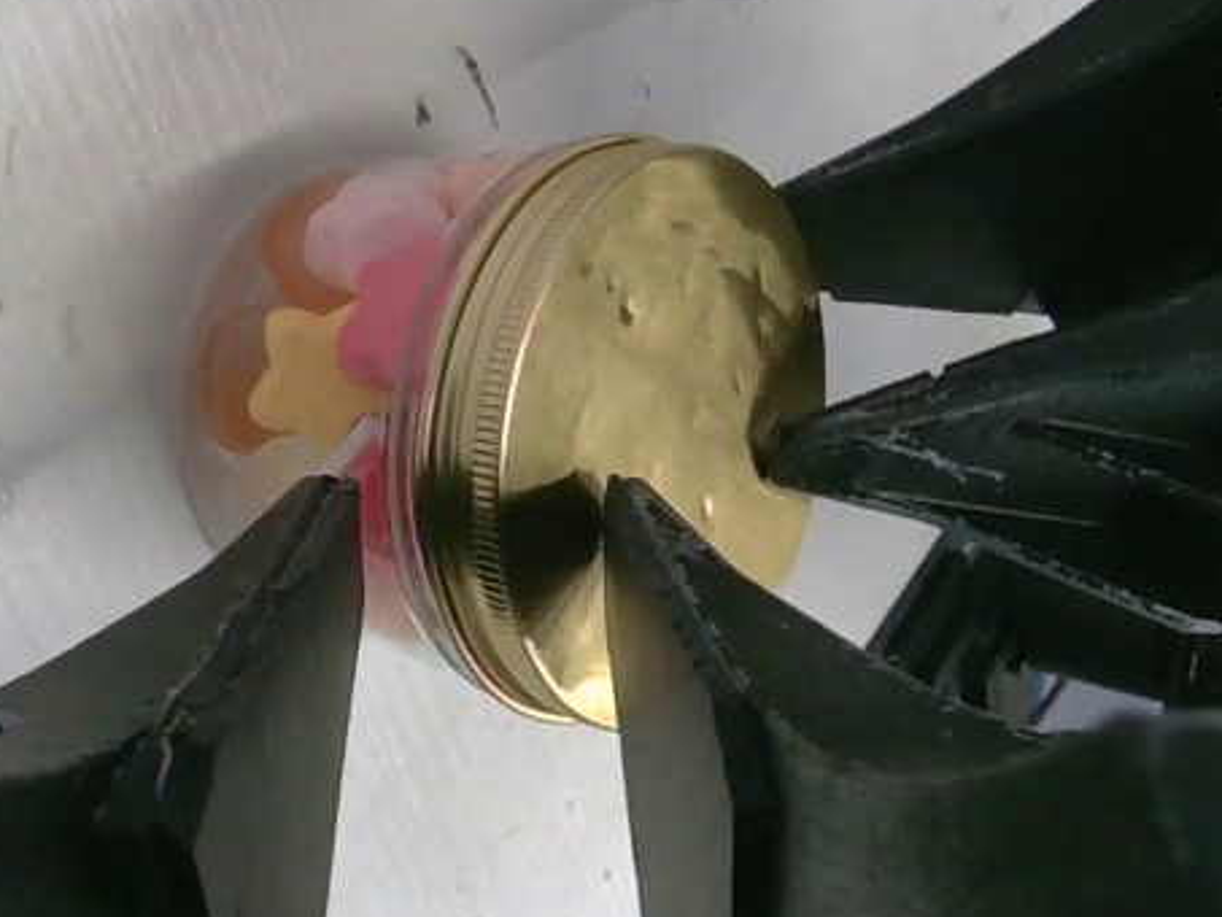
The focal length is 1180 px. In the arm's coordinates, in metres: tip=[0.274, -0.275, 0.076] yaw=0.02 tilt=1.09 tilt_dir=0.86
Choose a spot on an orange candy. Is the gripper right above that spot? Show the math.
Orange candy: pixel (236, 341)
Spot straight below the gripper: (482, 504)
Offset right in the image ≈ -0.002 m
Offset up in the image ≈ 0.017 m
Image right, in the arm's axes = (cos(yaw), sin(yaw)) = (cos(0.02), sin(0.02)) = (1.000, 0.020)
Image up, in the arm's axes = (-sin(yaw), cos(yaw)) = (-0.020, 1.000)
Move = offset right × image right + offset up × image up = -0.002 × (1.000, 0.020) + 0.017 × (-0.020, 1.000) = (-0.002, 0.017) m
Target = tip + move = (0.274, -0.275) + (-0.002, 0.017) = (0.272, -0.258) m
Distance to move = √((-0.002)² + 0.017²) = 0.017 m
Lined up (within 0.02 m)? 0.017 < 0.02, so yes
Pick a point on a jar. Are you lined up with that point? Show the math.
Jar: pixel (505, 327)
Spot straight below the gripper: (482, 504)
Offset right in the image ≈ -0.004 m
Offset up in the image ≈ 0.023 m
Image right, in the arm's axes = (cos(yaw), sin(yaw)) = (cos(0.02), sin(0.02)) = (1.000, 0.020)
Image up, in the arm's axes = (-sin(yaw), cos(yaw)) = (-0.020, 1.000)
Move = offset right × image right + offset up × image up = -0.004 × (1.000, 0.020) + 0.023 × (-0.020, 1.000) = (-0.004, 0.023) m
Target = tip + move = (0.274, -0.275) + (-0.004, 0.023) = (0.270, -0.252) m
Distance to move = √((-0.004)² + 0.023²) = 0.023 m
Lined up (within 0.02 m)? 0.023 ≥ 0.02, so no
